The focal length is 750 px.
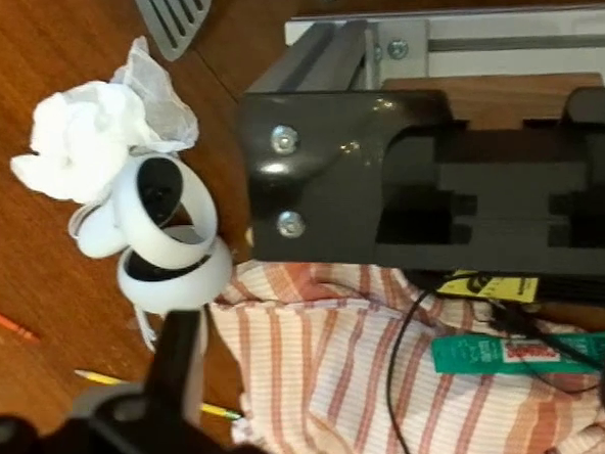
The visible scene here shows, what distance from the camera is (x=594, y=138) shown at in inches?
11.82

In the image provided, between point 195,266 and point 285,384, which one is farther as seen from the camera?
point 285,384

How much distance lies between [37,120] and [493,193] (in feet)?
1.410

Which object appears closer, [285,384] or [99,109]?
[99,109]

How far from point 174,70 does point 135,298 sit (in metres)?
0.185

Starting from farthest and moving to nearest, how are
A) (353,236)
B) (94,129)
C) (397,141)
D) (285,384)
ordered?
(285,384) → (94,129) → (353,236) → (397,141)

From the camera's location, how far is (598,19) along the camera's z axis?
0.503 m

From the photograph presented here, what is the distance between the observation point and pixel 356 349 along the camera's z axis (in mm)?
637

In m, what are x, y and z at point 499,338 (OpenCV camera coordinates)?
(0.158, 0.091, 0.613)

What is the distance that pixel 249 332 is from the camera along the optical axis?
0.670m

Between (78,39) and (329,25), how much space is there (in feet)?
0.713

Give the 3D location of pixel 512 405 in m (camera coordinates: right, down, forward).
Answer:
(0.165, 0.141, 0.597)

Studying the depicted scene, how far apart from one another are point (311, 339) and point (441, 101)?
15.14 inches

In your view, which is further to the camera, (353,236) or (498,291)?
(498,291)

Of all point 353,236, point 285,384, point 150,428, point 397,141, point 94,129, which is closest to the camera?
point 150,428

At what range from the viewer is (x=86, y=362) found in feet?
2.380

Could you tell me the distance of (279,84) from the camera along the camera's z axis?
1.133ft

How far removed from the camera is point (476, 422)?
598 mm

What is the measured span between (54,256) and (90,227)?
0.068m

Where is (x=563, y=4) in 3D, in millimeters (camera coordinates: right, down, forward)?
(180, -154, 539)

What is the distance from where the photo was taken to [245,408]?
69.3 centimetres

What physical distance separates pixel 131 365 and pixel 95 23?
1.056 feet

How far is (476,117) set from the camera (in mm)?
391
